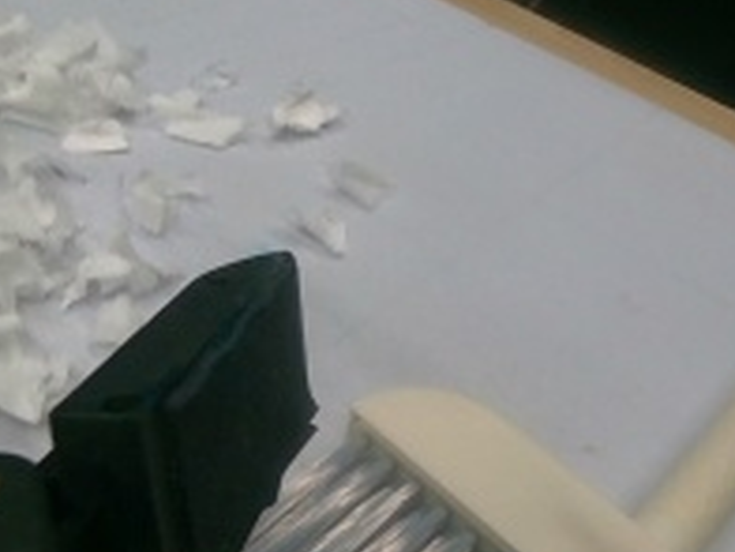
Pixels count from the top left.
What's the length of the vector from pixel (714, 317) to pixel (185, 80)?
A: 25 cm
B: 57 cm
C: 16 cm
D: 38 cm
A: 25 cm
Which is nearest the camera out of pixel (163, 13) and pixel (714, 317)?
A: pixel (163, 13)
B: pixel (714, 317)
B: pixel (714, 317)
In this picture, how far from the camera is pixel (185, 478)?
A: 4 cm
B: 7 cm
B: 7 cm
